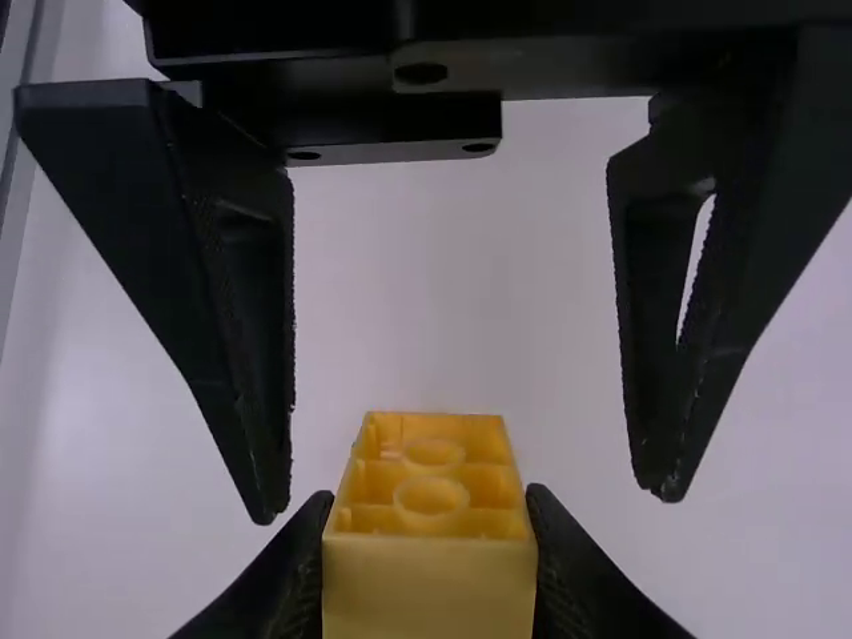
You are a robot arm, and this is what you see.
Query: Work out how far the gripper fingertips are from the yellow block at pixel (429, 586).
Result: My estimate: 2.0 centimetres.
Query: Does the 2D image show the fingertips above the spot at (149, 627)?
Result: Yes.
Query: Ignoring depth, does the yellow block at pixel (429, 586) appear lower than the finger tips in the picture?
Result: Yes.
